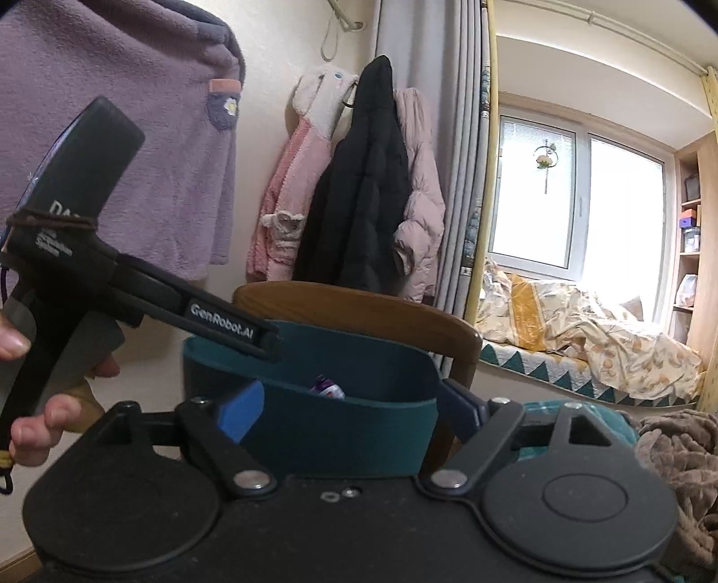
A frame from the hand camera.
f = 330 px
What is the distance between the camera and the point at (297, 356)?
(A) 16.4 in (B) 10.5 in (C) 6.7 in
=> (A)
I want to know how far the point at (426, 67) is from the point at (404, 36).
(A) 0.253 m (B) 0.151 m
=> (A)
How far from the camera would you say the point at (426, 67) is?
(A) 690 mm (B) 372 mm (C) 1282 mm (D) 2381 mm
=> (C)
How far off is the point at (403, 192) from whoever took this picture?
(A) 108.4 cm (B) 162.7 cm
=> (A)
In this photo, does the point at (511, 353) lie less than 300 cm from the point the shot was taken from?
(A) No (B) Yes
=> (B)
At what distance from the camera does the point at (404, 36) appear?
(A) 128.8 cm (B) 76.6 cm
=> (A)
